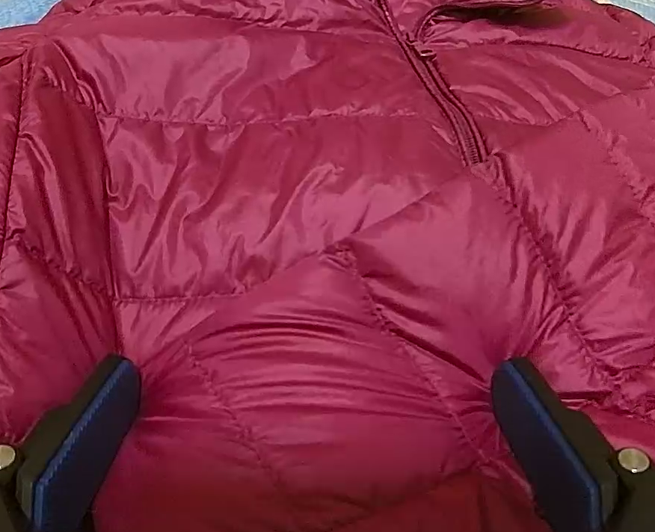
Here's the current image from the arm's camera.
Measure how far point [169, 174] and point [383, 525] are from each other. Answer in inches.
roughly 4.4 inches

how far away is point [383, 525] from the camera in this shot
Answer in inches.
roughly 3.5 inches

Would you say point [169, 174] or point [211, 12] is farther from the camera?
point [211, 12]

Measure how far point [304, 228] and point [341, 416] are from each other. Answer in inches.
roughly 2.0 inches

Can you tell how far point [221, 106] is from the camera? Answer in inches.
roughly 5.6 inches

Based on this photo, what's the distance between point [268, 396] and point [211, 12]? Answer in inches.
roughly 6.4 inches

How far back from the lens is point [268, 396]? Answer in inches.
roughly 4.0 inches

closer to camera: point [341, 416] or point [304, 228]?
point [341, 416]

